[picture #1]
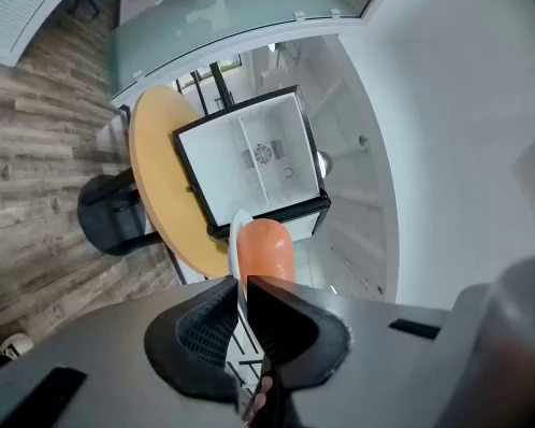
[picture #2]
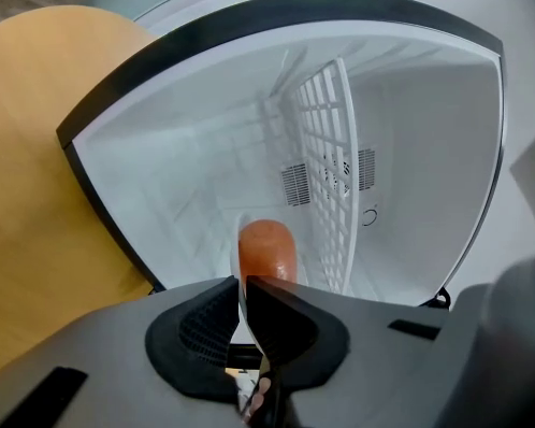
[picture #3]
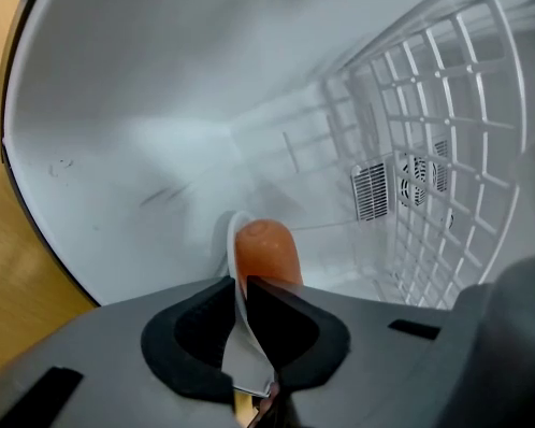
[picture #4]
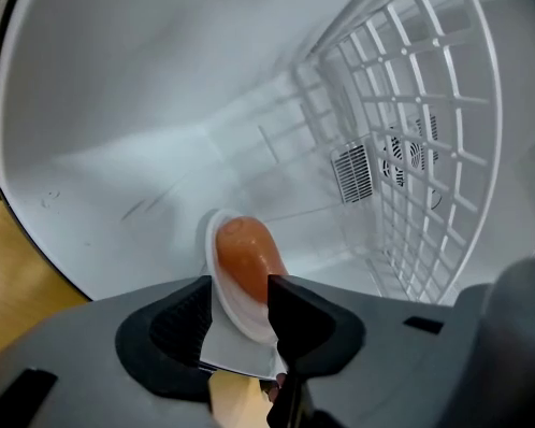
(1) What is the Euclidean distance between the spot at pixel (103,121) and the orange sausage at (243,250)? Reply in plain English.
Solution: They're about 0.119 meters apart.
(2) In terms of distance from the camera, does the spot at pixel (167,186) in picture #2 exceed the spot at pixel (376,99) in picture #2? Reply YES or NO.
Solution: NO
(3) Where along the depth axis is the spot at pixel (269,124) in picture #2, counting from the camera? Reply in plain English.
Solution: The depth is 0.266 meters.
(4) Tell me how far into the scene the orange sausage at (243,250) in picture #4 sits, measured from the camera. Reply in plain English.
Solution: 0.121 meters or so.
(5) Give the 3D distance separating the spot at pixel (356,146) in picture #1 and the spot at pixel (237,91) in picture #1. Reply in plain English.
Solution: I get 3.278 meters.
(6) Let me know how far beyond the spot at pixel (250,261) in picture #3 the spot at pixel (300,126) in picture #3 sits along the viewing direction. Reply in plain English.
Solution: The spot at pixel (300,126) in picture #3 is farther by 0.072 meters.
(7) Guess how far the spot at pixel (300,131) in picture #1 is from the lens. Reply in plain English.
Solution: Approximately 0.541 meters.
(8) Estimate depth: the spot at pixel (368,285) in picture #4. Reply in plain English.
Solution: I'd say 0.278 meters.
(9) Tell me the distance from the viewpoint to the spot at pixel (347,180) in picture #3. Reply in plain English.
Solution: It's roughly 0.229 meters from the lens.
